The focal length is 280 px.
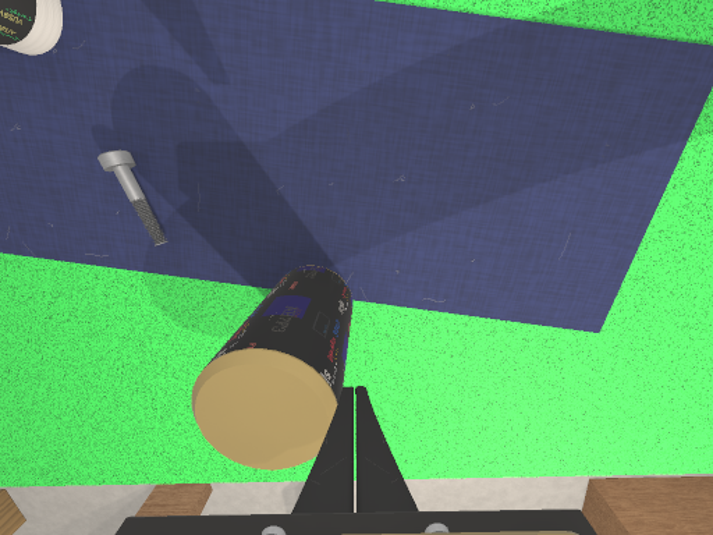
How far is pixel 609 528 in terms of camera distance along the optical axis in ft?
4.648

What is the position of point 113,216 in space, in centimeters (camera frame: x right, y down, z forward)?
(-19.3, -4.0, 21.9)

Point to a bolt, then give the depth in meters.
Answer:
(132,190), 0.199 meters

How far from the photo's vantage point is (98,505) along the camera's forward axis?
5.866 ft

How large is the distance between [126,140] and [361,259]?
0.194 metres

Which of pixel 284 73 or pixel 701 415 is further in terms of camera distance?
pixel 701 415

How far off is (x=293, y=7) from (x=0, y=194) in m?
0.267

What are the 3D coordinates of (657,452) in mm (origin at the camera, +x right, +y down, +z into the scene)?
(298, 182, 272)

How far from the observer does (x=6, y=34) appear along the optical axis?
0.538ft

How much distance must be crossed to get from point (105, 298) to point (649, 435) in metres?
0.525

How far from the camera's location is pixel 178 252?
0.742 feet

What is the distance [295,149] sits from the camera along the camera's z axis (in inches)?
7.80

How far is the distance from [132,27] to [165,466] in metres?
0.405

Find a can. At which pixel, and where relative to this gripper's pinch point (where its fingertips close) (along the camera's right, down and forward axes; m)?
(279, 374), offset (-0.030, -0.006, 0.001)

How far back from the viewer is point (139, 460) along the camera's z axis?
30.6 centimetres

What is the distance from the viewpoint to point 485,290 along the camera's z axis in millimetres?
225

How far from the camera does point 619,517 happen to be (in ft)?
4.453

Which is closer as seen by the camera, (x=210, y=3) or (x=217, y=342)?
(x=210, y=3)
